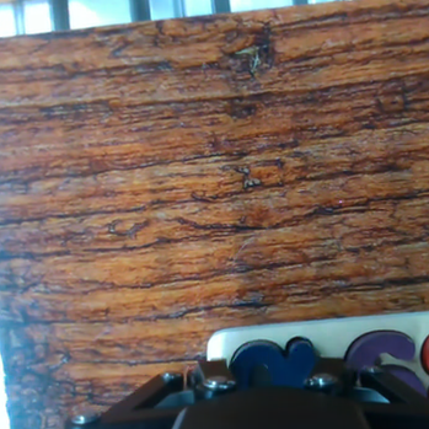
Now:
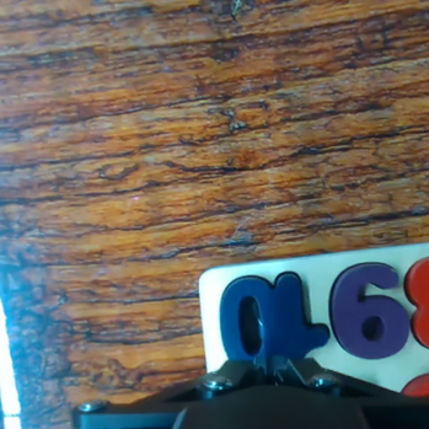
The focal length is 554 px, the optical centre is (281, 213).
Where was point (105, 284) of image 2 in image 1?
[109, 344]
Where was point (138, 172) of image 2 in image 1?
[148, 228]
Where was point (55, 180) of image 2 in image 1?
[64, 234]
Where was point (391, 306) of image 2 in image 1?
[407, 378]
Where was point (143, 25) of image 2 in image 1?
[160, 79]
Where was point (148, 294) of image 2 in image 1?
[153, 355]
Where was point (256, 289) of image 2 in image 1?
[266, 354]
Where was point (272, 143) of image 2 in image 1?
[286, 202]
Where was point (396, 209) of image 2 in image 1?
[413, 274]
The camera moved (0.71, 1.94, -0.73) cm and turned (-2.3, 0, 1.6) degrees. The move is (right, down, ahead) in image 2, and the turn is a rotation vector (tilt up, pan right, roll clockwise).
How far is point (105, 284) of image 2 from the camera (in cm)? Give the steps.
In image 1: (109, 344)
Lens distortion: small
With the camera's turn undone = (109, 344) rotated by (2.3, 0, -1.6) degrees = (114, 325)
Disparity in y = 325 − 284 = 41 px
Pixels from centre = 325 − 213 = 112 px
Depth = (focal length × move down − pixels from centre × move ahead) ÷ disparity = (554 × 1.94 − 112 × (-0.73)) ÷ 41 = (1074.76 − (-81.76)) ÷ 41 = 1156.52 ÷ 41 = 28.2 cm
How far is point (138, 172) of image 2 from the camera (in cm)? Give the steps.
In image 1: (148, 228)
Lens distortion: small
With the camera's turn undone = (148, 228) rotated by (2.3, 0, -1.6) degrees = (148, 209)
Disparity in y = 209 − 172 = 37 px
Pixels from centre = 209 − 213 = -4 px
Depth = (focal length × move down − pixels from centre × move ahead) ÷ disparity = (554 × 1.94 − (-4) × (-0.73)) ÷ 37 = (1074.76 − 2.92) ÷ 37 = 1071.84 ÷ 37 = 29.0 cm
